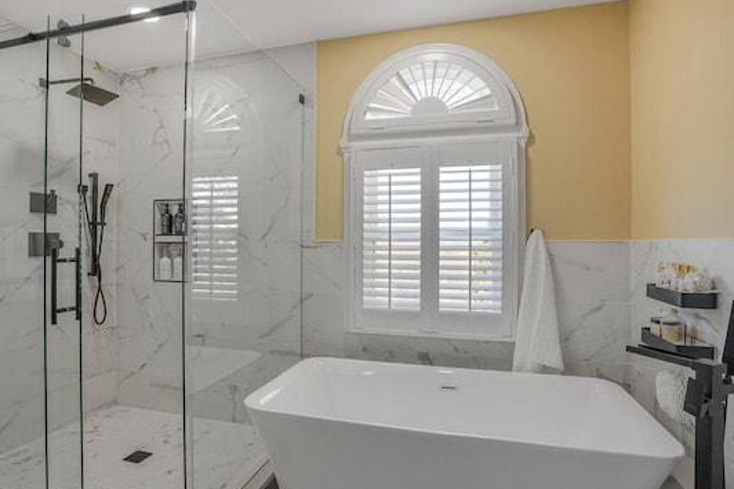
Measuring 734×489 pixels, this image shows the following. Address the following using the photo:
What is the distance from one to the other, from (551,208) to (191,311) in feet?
6.03

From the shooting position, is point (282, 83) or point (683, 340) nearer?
point (683, 340)

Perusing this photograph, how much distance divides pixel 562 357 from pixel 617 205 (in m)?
0.83

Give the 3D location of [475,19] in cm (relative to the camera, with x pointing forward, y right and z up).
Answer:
(225, 61, 127)

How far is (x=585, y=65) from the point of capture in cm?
212

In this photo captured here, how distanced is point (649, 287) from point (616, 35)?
1.34m

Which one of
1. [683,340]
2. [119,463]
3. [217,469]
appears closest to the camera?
[683,340]

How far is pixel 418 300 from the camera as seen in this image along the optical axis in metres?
2.29

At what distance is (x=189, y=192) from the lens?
1588 millimetres

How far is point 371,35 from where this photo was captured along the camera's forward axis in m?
2.40

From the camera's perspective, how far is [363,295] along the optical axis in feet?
7.82

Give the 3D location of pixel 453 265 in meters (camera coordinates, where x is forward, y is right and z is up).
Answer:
(2.24, 0.48, -0.12)

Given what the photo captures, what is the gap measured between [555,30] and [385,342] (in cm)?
196

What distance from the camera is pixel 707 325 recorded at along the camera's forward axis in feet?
4.69

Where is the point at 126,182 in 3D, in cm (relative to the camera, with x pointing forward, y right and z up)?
(280, -169, 44)

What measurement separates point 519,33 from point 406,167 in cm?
94

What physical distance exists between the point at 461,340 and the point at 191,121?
68.7 inches

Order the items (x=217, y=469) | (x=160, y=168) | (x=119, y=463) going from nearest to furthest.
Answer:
(x=217, y=469) < (x=119, y=463) < (x=160, y=168)

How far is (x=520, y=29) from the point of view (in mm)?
2195

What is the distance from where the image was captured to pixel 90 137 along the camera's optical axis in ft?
8.49

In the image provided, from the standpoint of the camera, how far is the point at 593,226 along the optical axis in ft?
6.91

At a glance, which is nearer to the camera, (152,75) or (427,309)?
(427,309)

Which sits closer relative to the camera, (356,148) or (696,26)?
(696,26)
